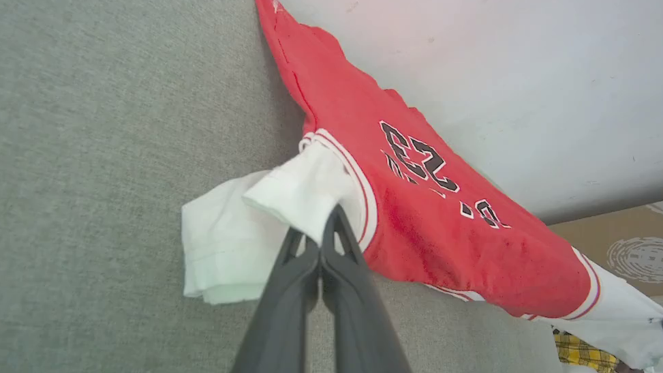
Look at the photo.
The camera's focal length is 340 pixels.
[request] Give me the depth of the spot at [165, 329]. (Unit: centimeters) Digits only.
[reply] 15.1
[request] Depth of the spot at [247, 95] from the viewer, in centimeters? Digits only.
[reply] 23.1
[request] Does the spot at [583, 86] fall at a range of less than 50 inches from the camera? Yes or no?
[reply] Yes
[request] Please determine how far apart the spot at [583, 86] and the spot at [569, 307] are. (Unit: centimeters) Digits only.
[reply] 47.0
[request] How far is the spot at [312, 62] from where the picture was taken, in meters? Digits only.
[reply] 0.265
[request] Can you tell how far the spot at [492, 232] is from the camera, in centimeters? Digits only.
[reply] 27.3
